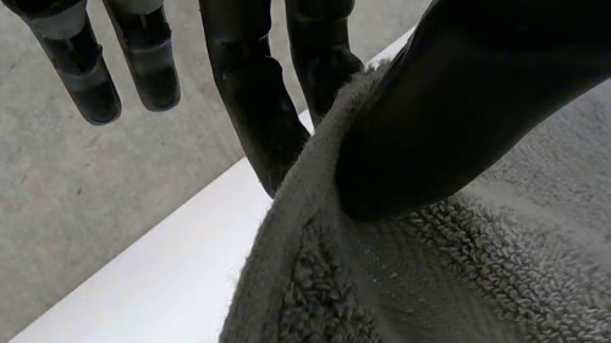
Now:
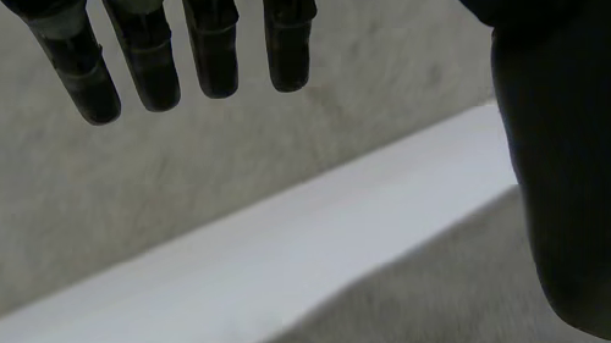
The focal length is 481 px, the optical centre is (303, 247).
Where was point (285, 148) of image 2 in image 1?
[192, 149]
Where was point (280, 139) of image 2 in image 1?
[185, 142]
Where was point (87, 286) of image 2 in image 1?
[36, 328]
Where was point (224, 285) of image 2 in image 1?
[175, 297]
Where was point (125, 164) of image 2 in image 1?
[40, 202]
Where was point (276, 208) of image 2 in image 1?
[199, 209]
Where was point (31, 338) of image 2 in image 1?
out of view
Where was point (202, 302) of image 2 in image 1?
[160, 318]
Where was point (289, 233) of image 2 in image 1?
[219, 233]
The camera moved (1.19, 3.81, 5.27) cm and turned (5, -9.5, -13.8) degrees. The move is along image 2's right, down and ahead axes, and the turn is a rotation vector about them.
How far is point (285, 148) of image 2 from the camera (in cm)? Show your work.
Same point in image 1: (192, 149)
Lens distortion: small
Corrected for the turn = (192, 149) rotated by (-5, 9.5, 13.8) degrees = (294, 180)
Disparity in y = 180 - 148 = 32 px
Pixels from centre = 180 - 247 = -67 px
Depth = (focal length · move down - pixels from centre · move ahead) / disparity = (481 · 3.81 - (-67) · 5.27) / 32 = (1832.61 - (-353.09)) / 32 = 2185.7 / 32 = 68.3 cm
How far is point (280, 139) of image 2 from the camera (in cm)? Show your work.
Same point in image 1: (185, 142)
Lens distortion: small
Corrected for the turn = (185, 142) rotated by (-5, 9.5, 13.8) degrees = (290, 172)
Disparity in y = 172 - 139 = 33 px
Pixels from centre = 172 - 247 = -75 px
Depth = (focal length · move down - pixels from centre · move ahead) / disparity = (481 · 3.81 - (-75) · 5.27) / 33 = (1832.61 - (-395.25)) / 33 = 2227.86 / 33 = 67.5 cm
